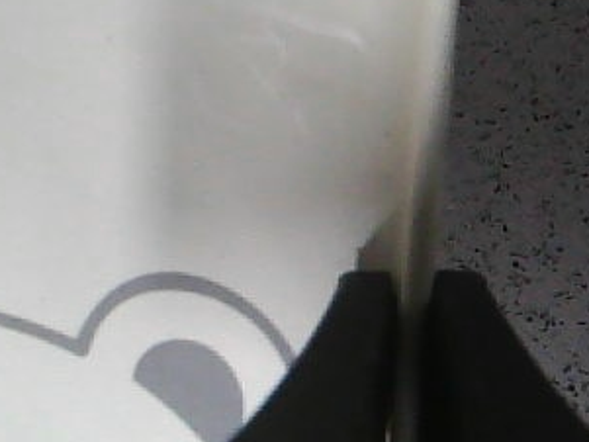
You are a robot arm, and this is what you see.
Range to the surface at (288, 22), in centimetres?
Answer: Approximately 13.2 cm
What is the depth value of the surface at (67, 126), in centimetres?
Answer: Approximately 14.4 cm
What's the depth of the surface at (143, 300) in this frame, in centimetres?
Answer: Approximately 14.6 cm
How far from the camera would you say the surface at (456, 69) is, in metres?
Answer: Approximately 0.278 m
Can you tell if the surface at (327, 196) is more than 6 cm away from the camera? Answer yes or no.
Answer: Yes
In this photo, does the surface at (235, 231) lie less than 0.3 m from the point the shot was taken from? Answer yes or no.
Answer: Yes
